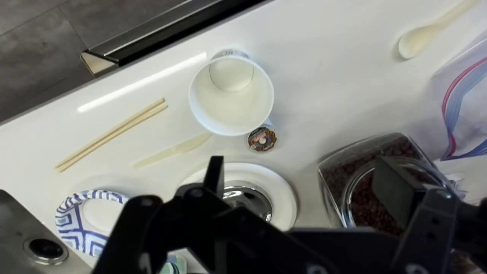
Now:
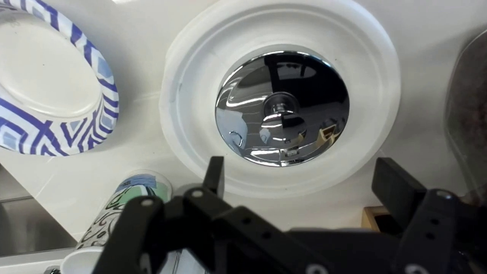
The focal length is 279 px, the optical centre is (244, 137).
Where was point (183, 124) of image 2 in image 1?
hidden
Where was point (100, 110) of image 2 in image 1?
hidden
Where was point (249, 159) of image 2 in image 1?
hidden
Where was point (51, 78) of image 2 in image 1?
[114, 217]
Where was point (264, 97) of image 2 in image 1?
hidden
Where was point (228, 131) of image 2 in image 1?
hidden
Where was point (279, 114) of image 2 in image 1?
hidden
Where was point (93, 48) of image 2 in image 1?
hidden
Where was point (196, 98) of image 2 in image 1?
hidden
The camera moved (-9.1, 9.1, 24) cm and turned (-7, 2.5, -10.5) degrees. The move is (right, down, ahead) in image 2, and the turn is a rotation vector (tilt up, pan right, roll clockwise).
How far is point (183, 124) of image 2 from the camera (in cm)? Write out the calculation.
Same point in image 1: hidden, so can't triangulate
Estimated depth ≈ 28.4 cm
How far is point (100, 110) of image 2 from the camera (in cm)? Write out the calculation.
Same point in image 1: hidden, so can't triangulate
Estimated depth ≈ 25.8 cm
